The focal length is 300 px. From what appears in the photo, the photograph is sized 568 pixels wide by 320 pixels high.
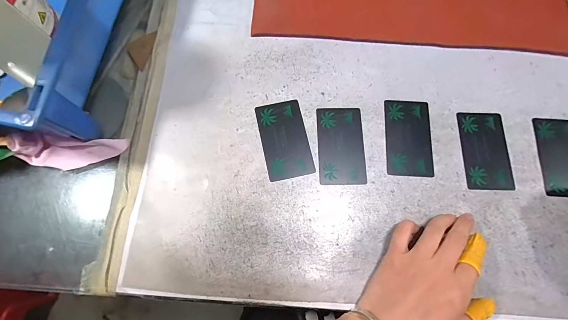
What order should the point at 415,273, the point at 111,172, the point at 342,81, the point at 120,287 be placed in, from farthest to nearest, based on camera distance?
the point at 342,81, the point at 111,172, the point at 120,287, the point at 415,273

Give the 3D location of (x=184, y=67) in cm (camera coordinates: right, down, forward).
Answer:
(-11.5, -10.7, 34.4)

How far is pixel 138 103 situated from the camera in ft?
1.09

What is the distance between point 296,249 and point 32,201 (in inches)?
10.65

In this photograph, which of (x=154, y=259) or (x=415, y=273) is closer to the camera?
(x=415, y=273)

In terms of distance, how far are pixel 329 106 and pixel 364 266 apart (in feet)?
0.56

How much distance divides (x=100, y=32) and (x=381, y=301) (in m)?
0.37

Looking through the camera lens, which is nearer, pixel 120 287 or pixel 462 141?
pixel 120 287

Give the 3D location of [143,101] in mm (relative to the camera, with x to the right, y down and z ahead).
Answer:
(-158, -66, 331)

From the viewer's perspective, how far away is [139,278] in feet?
0.92

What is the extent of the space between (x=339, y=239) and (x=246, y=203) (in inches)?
3.90

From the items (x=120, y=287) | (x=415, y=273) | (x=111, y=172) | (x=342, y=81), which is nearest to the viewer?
(x=415, y=273)

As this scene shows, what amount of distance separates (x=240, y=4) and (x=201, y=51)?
0.08 metres

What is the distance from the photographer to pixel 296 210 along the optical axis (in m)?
0.30

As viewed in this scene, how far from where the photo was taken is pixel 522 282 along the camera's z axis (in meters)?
0.28

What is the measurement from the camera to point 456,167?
12.27 inches

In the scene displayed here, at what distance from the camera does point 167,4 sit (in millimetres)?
369

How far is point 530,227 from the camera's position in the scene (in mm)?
294

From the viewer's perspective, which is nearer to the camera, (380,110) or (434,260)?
(434,260)

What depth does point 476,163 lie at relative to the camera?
0.31 metres

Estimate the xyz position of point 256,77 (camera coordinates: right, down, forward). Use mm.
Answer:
(-32, -95, 342)

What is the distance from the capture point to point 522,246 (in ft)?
0.95

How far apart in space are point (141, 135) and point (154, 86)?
0.195ft
